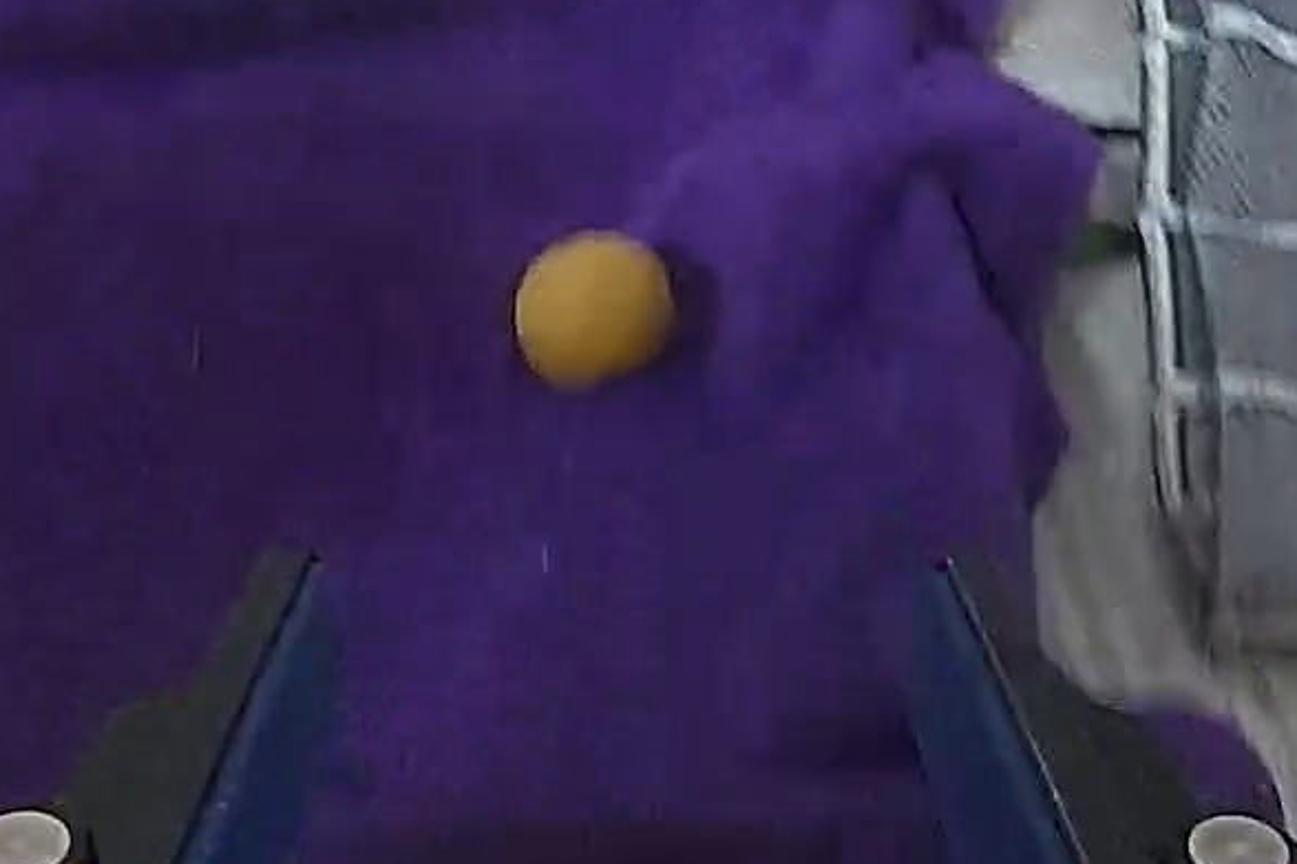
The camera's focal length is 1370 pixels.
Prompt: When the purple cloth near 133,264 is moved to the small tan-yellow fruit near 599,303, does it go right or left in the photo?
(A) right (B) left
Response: (A)

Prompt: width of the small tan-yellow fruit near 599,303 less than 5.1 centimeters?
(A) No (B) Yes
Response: (B)

